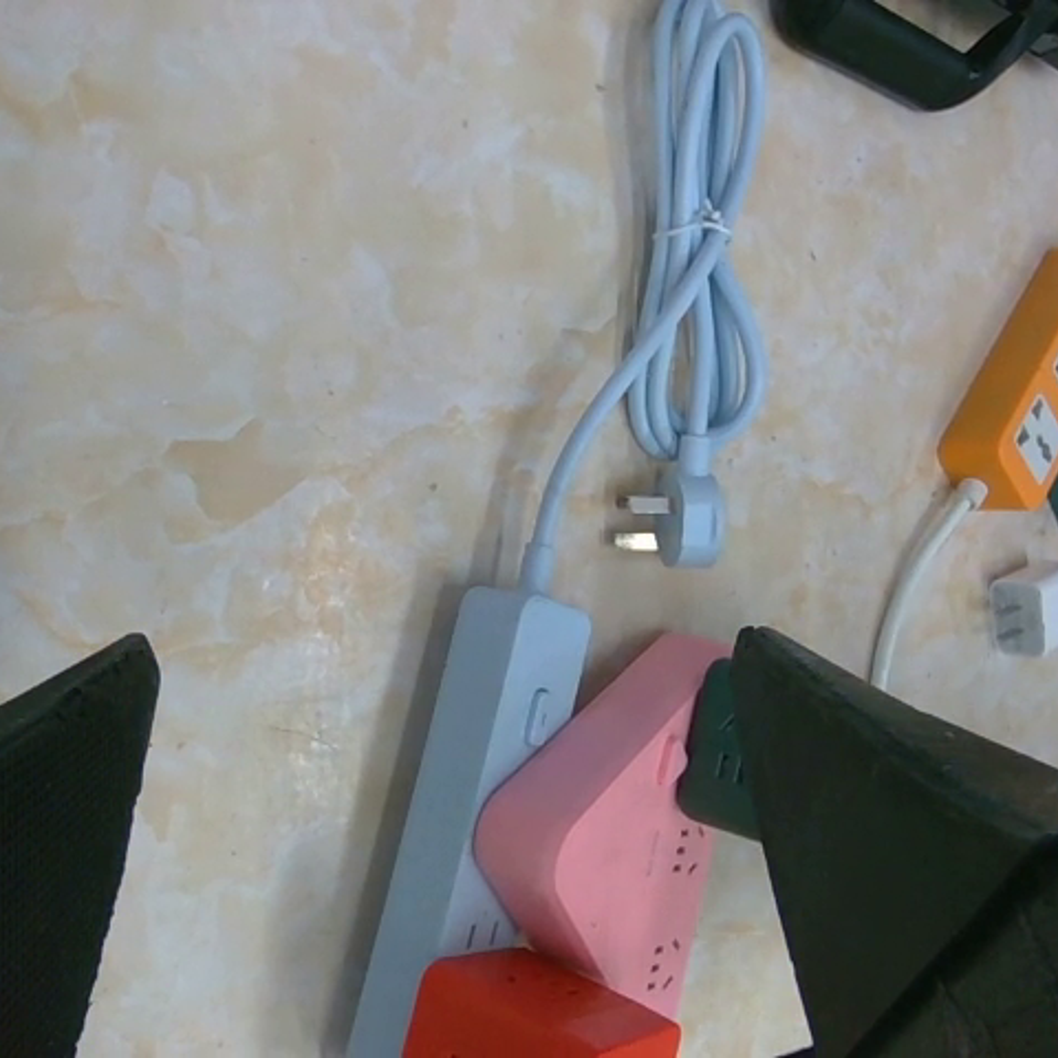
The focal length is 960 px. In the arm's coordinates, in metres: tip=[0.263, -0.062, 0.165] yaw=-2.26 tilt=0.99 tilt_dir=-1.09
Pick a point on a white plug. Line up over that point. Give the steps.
White plug: at (1041, 600)
Where the gripper would land: (183, 599)
Gap right in the image ≈ 0.427 m
Gap up in the image ≈ -0.012 m
Image right, in the arm's axes = (cos(yaw), sin(yaw)) = (cos(-2.26), sin(-2.26)) = (-0.636, -0.772)
Image up, in the arm's axes = (-sin(yaw), cos(yaw)) = (0.772, -0.636)
Move = gap right * image right + gap up * image up = 0.427 * (-0.636, -0.772) + (-0.012) * (0.772, -0.636) = (-0.281, -0.322) m
Target = tip + move = (0.263, -0.062) + (-0.281, -0.322) = (-0.018, -0.384) m
Distance to move = sqrt((-0.281)^2 + (-0.322)^2) = 0.427 m
Lined up before the move (within 0.02 m)? 0.427 >= 0.02, so no
